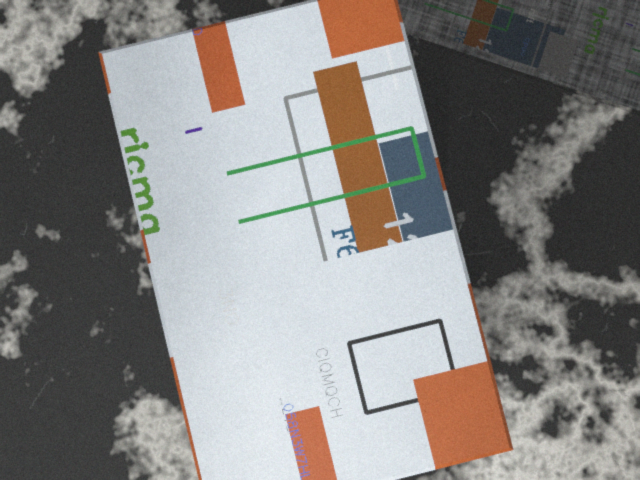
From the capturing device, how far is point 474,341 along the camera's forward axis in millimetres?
209

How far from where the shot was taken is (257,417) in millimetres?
209

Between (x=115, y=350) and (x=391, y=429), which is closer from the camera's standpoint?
(x=391, y=429)

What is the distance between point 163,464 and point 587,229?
0.166 m

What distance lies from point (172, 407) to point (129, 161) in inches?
6.36

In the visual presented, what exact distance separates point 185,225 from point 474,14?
3.547 feet

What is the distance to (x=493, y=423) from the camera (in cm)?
20.8

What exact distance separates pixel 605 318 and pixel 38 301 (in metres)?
0.195

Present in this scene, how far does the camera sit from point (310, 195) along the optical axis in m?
0.212

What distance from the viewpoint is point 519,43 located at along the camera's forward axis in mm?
1236

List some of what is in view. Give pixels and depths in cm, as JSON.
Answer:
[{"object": "box", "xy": [304, 247], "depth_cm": 21.1}]

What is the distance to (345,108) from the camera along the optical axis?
21.3 cm

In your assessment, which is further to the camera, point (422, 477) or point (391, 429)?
point (422, 477)

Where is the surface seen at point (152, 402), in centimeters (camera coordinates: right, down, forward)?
(-5.7, 5.5, 35.7)

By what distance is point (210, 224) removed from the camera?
212mm

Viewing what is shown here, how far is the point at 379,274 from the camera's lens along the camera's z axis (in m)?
0.211

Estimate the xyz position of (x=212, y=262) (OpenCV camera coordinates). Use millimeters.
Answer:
(-22, 5, 211)

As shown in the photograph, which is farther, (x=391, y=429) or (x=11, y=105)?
(x=11, y=105)
